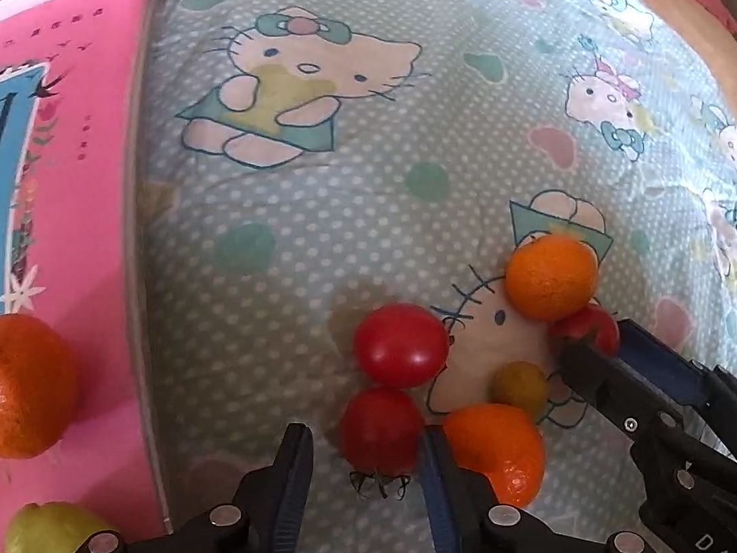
Input: how wide the small round red tomato at (x=402, y=347) is? Tell me briefly.
Output: 0.03 m
Input: hey which is further back, the small round red tomato at (x=402, y=347) or the light blue cartoon-cat sheet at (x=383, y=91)
Answer in a sentence.
Output: The farther one is the light blue cartoon-cat sheet.
